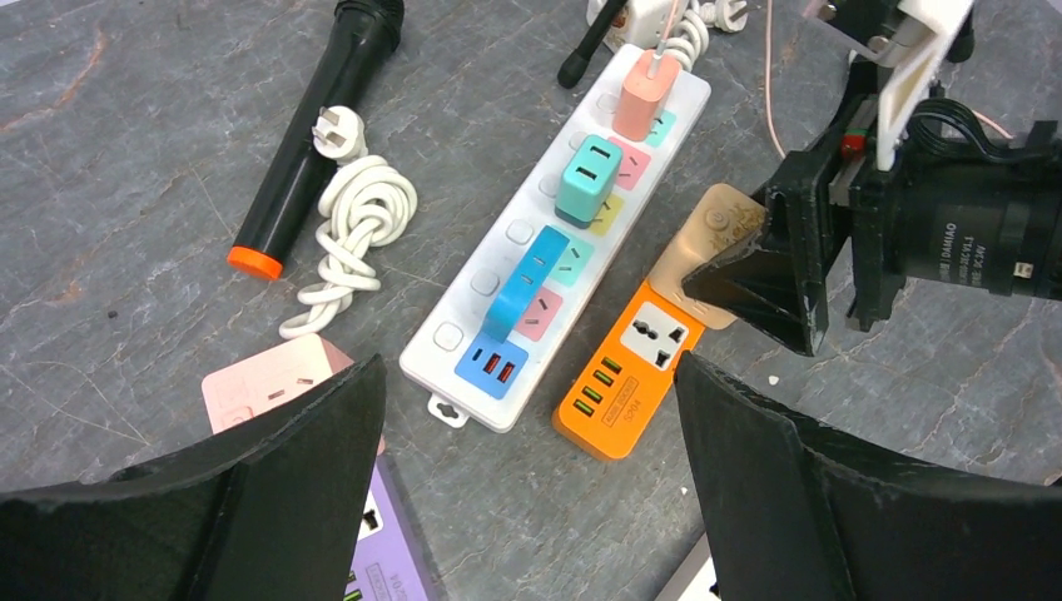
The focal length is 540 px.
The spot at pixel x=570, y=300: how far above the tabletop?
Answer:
3.0cm
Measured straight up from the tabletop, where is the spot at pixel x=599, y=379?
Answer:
3.2cm
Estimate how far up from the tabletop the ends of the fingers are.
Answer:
20.4cm
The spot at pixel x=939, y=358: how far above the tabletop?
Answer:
0.0cm
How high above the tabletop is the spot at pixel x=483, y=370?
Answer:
3.0cm
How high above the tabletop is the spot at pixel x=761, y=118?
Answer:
0.0cm
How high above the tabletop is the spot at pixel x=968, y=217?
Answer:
18.9cm
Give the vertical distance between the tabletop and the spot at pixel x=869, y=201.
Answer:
19.0cm
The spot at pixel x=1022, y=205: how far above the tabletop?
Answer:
20.0cm
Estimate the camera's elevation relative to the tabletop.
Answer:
35.1cm
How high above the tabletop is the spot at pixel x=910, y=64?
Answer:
22.3cm
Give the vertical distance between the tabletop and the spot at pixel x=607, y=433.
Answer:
3.2cm
